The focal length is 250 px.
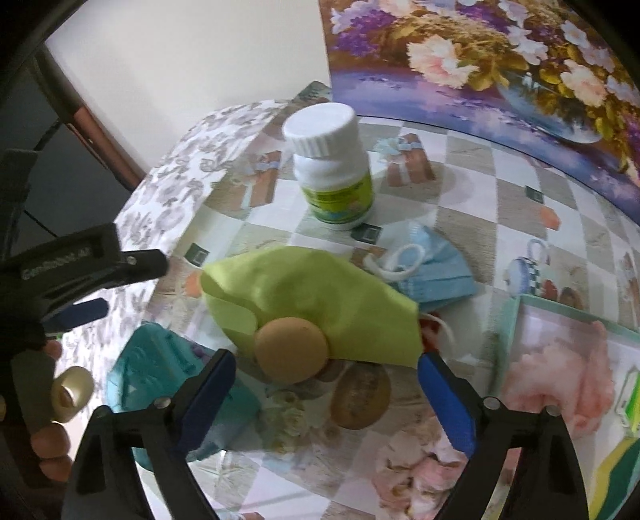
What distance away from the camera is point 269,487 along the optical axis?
0.138m

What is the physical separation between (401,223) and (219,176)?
0.257 meters

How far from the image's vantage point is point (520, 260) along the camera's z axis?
0.165 meters

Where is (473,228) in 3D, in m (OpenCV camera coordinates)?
(0.133, -0.048, 0.188)

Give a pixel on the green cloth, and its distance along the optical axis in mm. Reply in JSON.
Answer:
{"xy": [304, 296], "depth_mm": 163}

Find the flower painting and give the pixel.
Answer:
(500, 60)

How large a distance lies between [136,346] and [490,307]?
248 millimetres

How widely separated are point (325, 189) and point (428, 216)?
0.331ft

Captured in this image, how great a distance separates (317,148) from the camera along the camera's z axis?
13.5 cm

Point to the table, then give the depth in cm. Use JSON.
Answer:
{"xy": [472, 208], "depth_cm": 19.5}

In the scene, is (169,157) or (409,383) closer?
(409,383)

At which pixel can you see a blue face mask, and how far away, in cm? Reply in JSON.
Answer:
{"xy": [434, 272], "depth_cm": 13.9}

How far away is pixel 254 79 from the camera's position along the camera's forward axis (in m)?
0.366

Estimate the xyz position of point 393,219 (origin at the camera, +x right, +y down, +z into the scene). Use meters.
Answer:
(0.062, -0.056, 0.211)

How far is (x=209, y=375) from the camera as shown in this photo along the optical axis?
8.3 centimetres

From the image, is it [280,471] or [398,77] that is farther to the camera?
[398,77]

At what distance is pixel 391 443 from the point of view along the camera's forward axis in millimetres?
130

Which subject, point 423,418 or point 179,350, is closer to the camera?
point 179,350

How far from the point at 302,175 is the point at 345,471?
0.215m

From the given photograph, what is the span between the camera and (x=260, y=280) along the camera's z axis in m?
0.167

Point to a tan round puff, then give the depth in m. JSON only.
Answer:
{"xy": [290, 350], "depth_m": 0.149}

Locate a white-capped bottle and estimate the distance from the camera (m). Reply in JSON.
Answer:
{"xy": [330, 168], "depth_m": 0.151}

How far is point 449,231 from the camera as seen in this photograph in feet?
0.632
